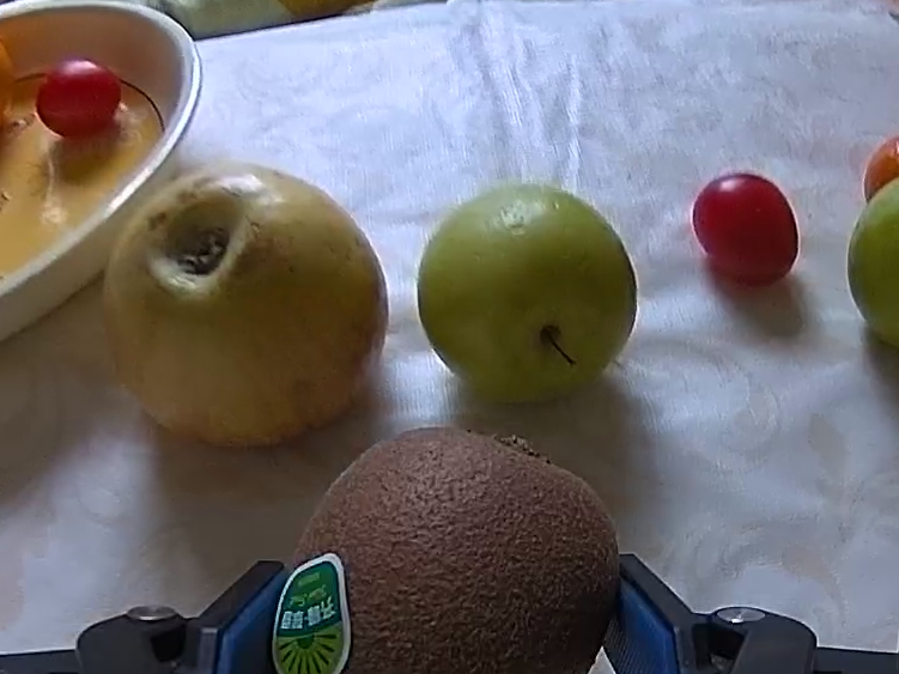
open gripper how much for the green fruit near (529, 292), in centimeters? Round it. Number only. 5
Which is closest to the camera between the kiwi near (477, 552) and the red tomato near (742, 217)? kiwi
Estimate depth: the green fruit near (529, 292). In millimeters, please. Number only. 201
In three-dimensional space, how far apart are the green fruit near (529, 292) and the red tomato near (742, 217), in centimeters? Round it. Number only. 8
